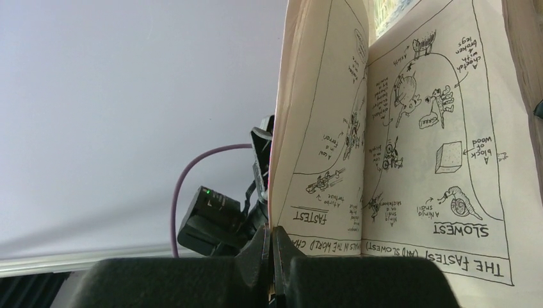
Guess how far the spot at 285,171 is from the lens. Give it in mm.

166

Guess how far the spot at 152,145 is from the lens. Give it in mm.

546

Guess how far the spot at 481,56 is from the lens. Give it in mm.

161

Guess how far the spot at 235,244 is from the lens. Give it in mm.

316

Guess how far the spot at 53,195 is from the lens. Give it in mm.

582

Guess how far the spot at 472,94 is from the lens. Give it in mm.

162

